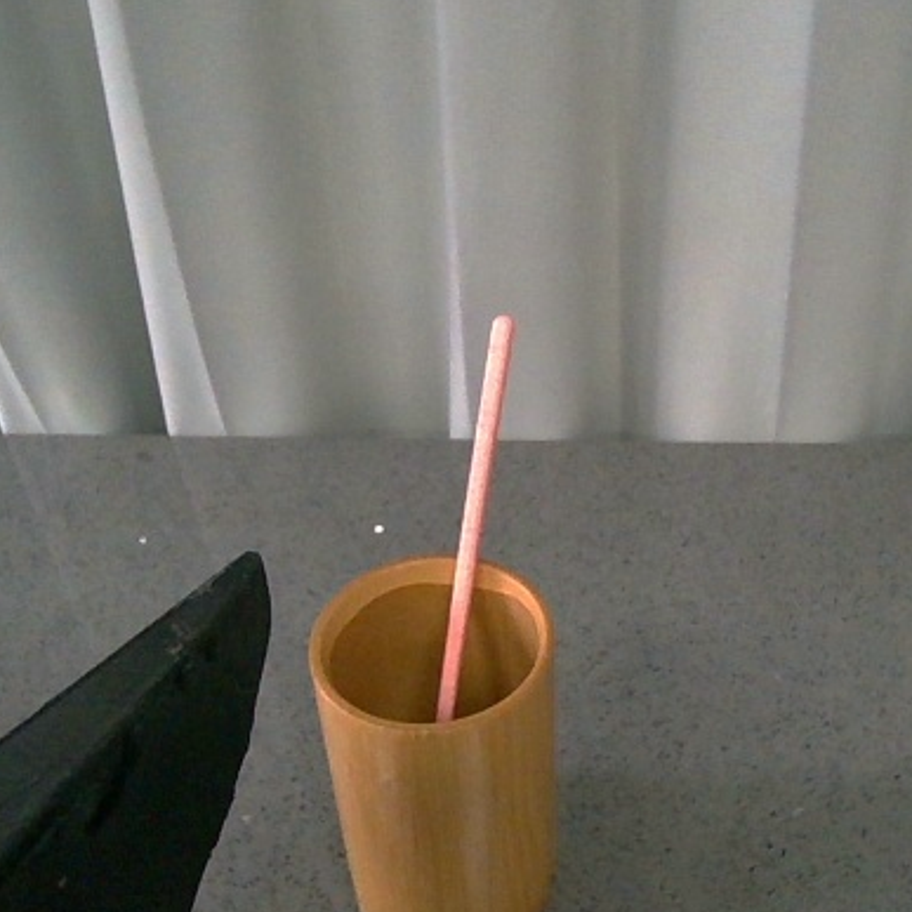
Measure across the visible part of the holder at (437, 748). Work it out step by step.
Real span ≈ 7.4 cm
Edge pixels: (325, 743), (551, 739)
Span in the image = √((551 - 325)² + (743 - 739)²) = 226 px
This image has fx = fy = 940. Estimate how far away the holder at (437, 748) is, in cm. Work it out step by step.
Depth = focal length · real span / span in the image = 940 · 7.4 / 226 = 30.8 cm
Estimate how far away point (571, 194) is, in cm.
56.4
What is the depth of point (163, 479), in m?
0.613
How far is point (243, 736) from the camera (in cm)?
9.4
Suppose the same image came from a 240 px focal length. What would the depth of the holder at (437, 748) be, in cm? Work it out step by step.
Depth = focal length · real span / span in the image = 240 · 7.4 / 226 = 7.9 cm
